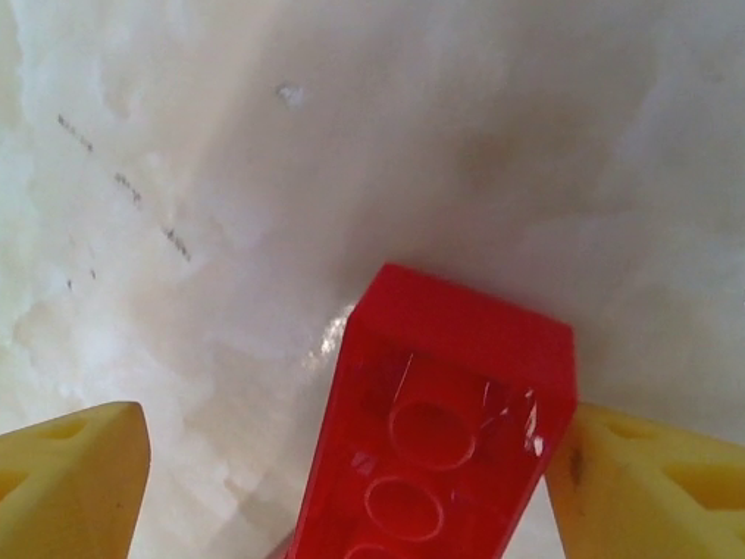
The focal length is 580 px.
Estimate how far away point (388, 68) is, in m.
0.090
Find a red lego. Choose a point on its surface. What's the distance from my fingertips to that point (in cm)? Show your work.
Where the fingertips would meet: at (346, 430), depth ≈ 9.3 cm
Red lego: at (454, 393), depth ≈ 8.1 cm
Ahead = object depth - fingertip depth = 8.1 - 9.3 = -1.2 cm
Right of the fingertips ≈ 1.5 cm
Down from the fingertips ≈ -1.0 cm
Total distance = √(ahead² + right² + down²) = √((-1.2)² + 1.5² + (-1.0)²) = 2.2 cm
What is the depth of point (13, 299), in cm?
13.8
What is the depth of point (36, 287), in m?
0.134
